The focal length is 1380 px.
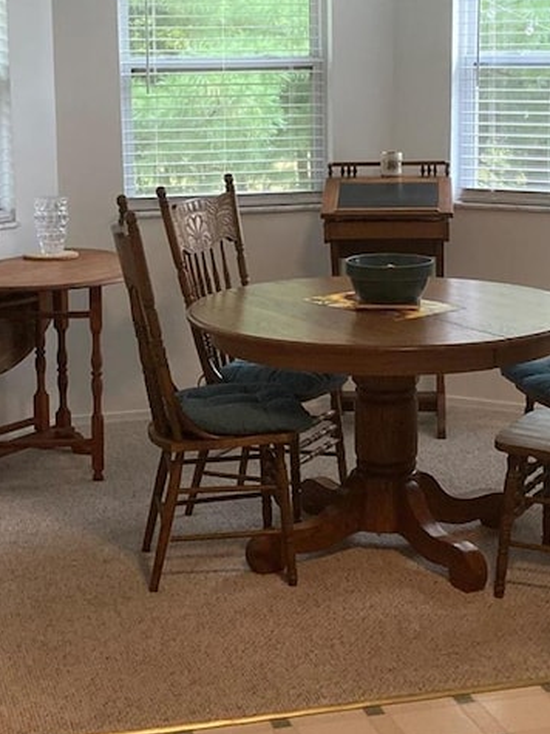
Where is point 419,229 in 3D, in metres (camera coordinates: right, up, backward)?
(0.53, 0.50, -5.00)

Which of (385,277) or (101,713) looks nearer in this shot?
(101,713)

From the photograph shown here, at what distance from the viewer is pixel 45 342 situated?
16.9 feet

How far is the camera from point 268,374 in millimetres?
4192

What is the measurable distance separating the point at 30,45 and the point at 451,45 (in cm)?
167

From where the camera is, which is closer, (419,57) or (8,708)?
(8,708)

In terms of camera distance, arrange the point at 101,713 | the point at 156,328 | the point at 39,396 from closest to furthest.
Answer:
1. the point at 101,713
2. the point at 156,328
3. the point at 39,396

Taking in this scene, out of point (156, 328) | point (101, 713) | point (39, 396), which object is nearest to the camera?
point (101, 713)

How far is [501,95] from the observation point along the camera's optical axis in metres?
5.49

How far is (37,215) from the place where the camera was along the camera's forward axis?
4981mm

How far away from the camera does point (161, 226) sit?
541 centimetres

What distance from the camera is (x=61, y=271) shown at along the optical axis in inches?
184

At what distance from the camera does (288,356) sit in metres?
3.42

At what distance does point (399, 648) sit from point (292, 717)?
1.42 ft

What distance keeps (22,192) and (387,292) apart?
6.31 ft

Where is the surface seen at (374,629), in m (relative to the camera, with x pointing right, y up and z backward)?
(0.25, -0.64, -3.43)

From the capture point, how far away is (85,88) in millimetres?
5286

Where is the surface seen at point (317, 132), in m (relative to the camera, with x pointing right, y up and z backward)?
(0.17, 0.96, -5.60)

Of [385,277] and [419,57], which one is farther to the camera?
[419,57]

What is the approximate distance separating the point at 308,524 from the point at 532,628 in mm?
731

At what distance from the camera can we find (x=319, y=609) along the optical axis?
356cm

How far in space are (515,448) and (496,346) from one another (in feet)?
1.15

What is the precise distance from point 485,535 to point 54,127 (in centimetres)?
237
